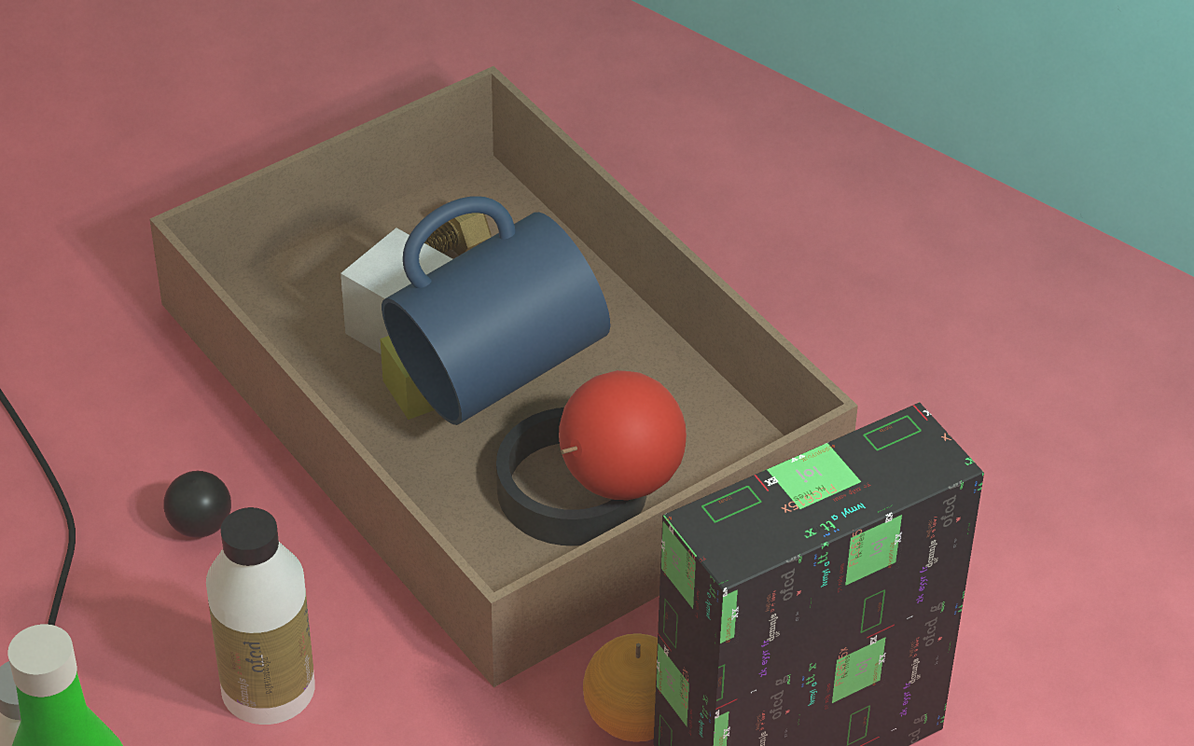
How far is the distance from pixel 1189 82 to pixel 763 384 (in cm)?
32.6

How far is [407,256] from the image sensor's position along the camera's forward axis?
1.635m

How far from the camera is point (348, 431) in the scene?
5.323 ft

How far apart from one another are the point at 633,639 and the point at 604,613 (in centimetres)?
6.8

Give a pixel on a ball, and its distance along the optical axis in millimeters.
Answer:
[197,504], 1636 millimeters

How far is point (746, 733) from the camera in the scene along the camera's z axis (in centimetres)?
145.9

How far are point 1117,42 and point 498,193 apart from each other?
16.54 inches

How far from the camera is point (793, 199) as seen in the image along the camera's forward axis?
6.158ft

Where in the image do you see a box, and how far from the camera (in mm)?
(819,595), 1408 mm

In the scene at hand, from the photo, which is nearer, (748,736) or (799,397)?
(748,736)

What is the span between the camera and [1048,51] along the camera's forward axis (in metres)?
1.794

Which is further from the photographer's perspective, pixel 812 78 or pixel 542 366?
pixel 812 78

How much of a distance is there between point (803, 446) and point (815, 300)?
200 mm

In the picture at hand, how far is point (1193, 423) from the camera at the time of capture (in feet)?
5.695

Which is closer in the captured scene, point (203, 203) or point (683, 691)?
point (683, 691)

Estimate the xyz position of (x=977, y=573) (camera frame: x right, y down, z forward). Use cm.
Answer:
(22.4, 11.9, 165.0)

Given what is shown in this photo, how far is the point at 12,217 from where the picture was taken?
73.10 inches

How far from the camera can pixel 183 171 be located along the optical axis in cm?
189.1

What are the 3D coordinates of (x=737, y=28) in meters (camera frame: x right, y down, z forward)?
(0.099, -0.243, 1.969)
